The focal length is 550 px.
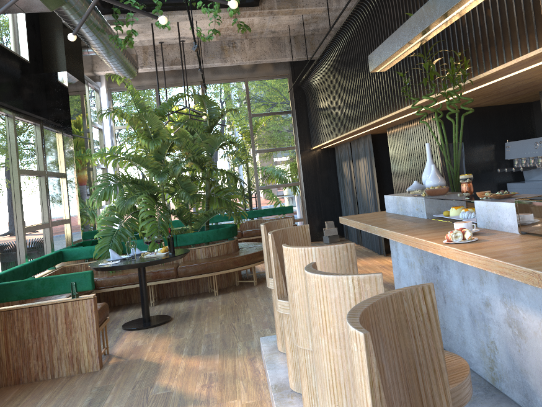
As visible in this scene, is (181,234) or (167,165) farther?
(167,165)

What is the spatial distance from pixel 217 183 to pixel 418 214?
860cm

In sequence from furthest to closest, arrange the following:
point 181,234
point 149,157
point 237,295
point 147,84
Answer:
point 147,84 > point 149,157 > point 181,234 > point 237,295

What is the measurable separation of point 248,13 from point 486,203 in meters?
6.12

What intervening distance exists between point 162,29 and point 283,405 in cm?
839

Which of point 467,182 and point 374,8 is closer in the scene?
point 467,182

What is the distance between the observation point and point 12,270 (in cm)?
608

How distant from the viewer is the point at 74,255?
308 inches

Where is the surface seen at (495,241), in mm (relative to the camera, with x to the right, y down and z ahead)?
(1035, 176, 2476)

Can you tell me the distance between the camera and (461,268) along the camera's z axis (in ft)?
11.0

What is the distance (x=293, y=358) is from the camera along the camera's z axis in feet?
11.4

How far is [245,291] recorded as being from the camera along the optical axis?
7.63m

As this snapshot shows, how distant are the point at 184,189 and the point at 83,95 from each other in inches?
84.9

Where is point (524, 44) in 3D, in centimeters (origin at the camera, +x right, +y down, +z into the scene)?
(164, -103, 335)

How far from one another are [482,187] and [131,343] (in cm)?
414

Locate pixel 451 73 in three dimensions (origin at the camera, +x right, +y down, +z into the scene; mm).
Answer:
(1393, -1000, 4076)

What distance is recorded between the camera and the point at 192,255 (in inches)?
314

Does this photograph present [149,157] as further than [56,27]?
Yes

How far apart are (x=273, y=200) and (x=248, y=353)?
7.64 metres

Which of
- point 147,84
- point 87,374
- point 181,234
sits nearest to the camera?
point 87,374

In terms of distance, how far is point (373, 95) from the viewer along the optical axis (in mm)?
6853

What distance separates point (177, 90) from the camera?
12163mm

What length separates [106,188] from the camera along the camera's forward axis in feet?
26.3
